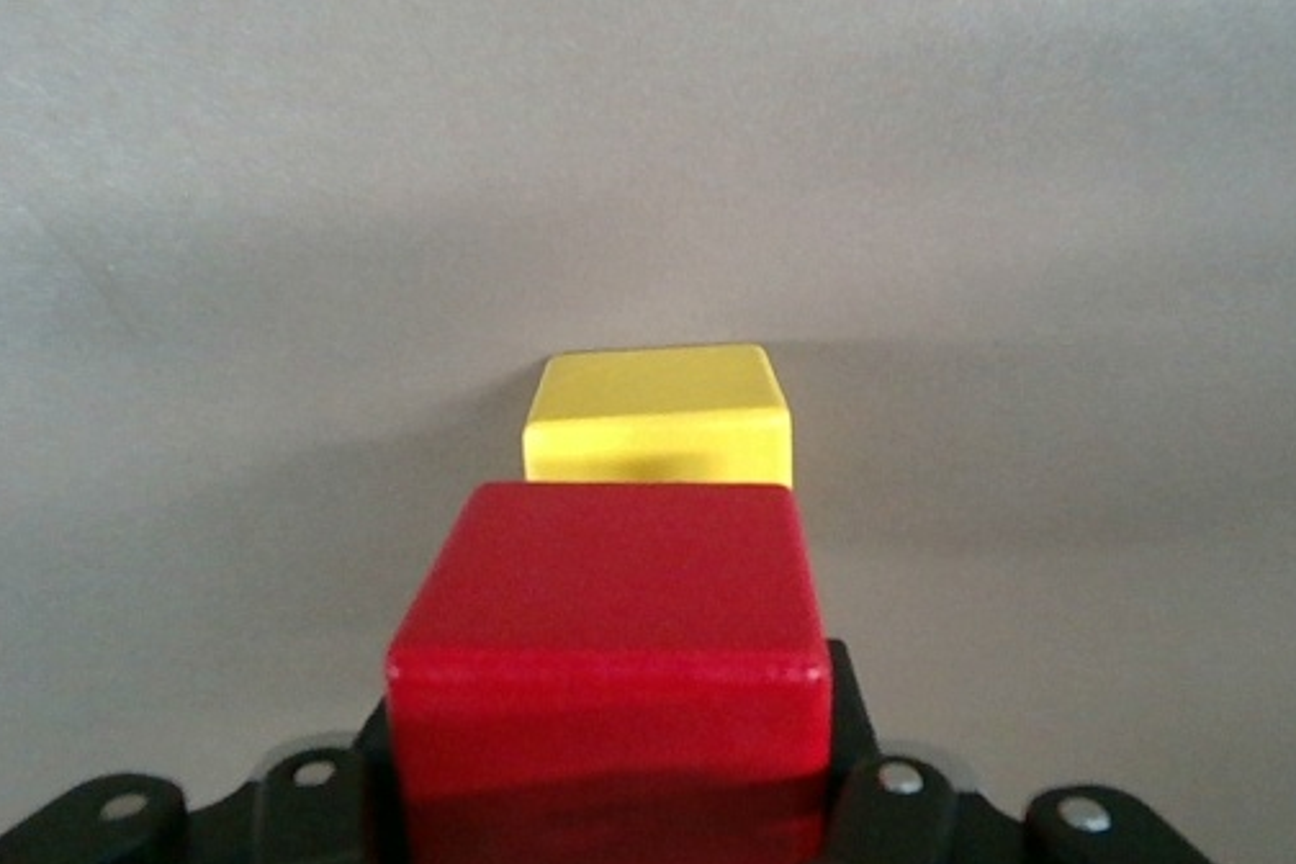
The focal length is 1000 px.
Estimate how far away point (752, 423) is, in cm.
18.7
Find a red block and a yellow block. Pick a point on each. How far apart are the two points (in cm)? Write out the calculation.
Red block: at (610, 657), depth ≈ 11.2 cm
Yellow block: at (677, 412), depth ≈ 19.1 cm
Offset in the image plane ≈ 2.4 cm
Depth offset = 19.1 - 11.2 = 7.9 cm
Distance = sqrt(offset in the image plane^2 + depth offset^2) = sqrt(2.4^2 + 7.9^2) = 8.3 cm
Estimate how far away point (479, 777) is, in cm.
11.4
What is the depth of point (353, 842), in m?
0.100
